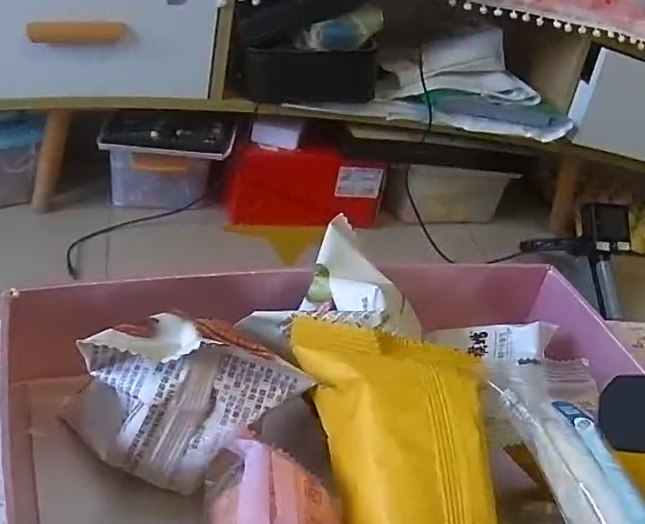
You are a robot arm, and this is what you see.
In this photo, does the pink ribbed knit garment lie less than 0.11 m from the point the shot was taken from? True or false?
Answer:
No pink ribbed knit garment in view
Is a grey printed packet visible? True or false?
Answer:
True
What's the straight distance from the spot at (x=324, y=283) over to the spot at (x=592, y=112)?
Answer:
~0.888 m
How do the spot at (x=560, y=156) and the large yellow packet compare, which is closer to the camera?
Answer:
The large yellow packet
